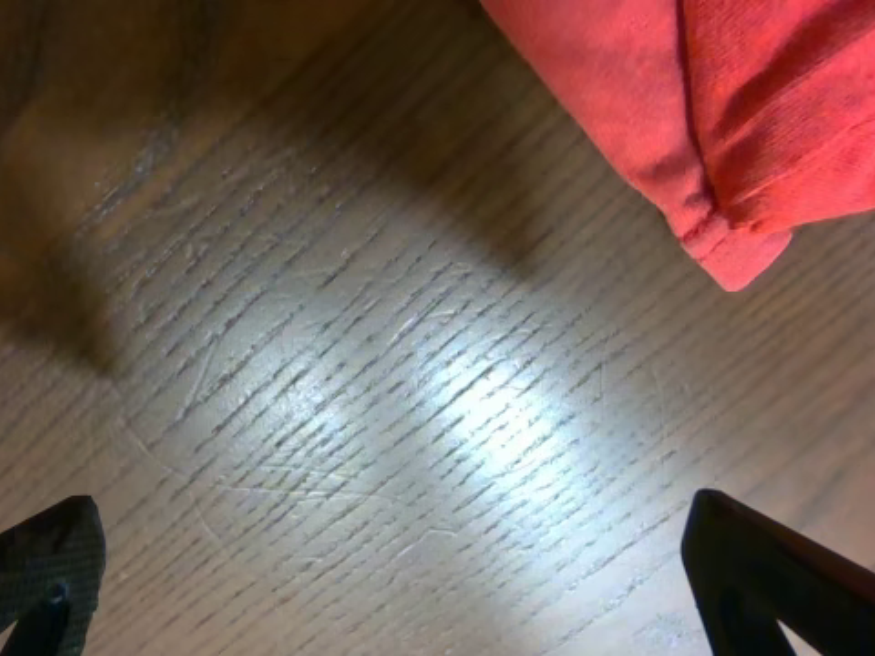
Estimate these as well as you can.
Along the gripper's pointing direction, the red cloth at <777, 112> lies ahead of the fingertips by 3 centimetres.
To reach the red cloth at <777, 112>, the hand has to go right.
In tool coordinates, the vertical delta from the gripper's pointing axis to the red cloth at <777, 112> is 6 centimetres up.
